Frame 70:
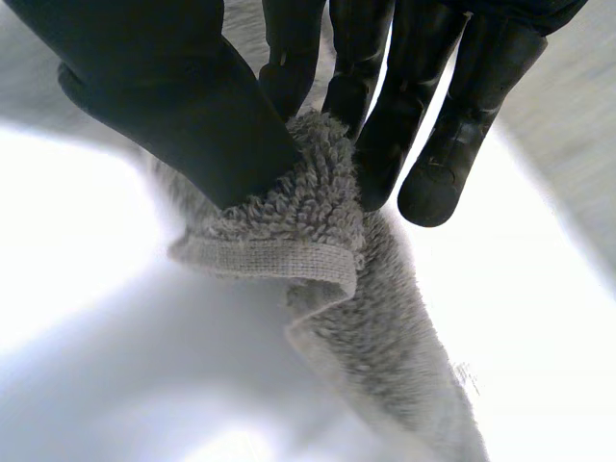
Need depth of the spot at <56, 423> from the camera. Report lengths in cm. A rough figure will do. Its depth is about 31cm.
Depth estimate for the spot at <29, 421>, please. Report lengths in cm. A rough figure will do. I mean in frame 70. 31cm.
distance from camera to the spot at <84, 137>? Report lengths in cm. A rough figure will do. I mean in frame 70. The spot at <84, 137> sits about 39cm away.
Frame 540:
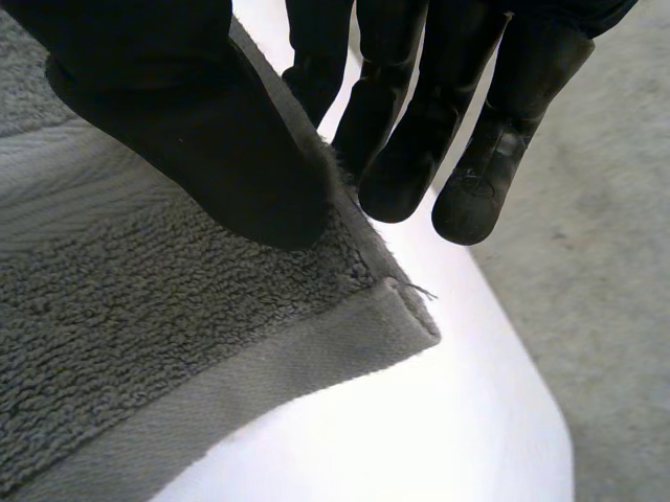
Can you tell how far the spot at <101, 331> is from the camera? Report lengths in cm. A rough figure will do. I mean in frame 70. It's 35cm away.
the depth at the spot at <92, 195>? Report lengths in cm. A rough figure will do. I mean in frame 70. Around 38cm.
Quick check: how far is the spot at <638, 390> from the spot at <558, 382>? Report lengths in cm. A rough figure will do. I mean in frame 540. My estimate is 9cm.
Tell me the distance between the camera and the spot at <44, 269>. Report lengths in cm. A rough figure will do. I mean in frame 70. Roughly 34cm from the viewpoint.
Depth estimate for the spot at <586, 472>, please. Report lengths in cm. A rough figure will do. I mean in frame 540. 56cm from the camera.
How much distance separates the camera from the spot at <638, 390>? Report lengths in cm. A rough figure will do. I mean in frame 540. It's 51cm away.
